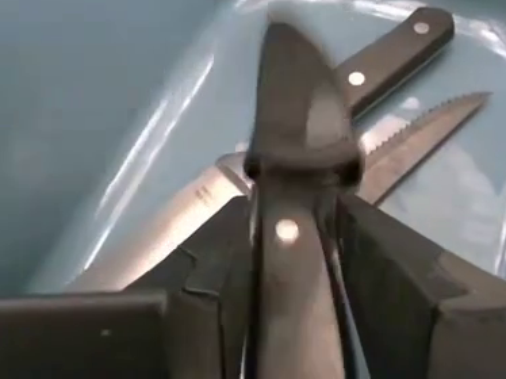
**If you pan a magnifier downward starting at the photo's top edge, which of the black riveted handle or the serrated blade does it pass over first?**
the black riveted handle

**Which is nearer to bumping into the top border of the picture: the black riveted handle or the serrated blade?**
the black riveted handle

